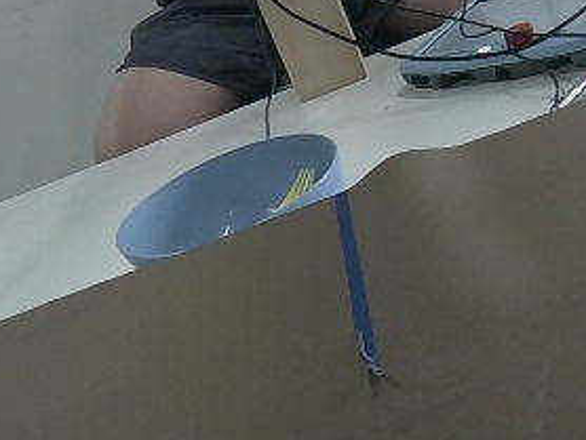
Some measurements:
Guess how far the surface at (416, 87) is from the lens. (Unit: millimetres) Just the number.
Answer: 1149
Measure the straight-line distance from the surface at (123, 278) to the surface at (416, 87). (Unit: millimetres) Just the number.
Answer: 552
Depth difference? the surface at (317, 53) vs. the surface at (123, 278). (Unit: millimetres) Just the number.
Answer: 549
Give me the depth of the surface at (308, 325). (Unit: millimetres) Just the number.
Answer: 544
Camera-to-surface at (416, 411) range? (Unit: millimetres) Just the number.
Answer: 435
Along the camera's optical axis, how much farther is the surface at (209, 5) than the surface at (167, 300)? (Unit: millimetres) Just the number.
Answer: 904
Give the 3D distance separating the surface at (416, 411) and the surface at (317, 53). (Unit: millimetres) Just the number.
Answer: 874
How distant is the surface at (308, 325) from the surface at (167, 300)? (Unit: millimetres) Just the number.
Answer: 138
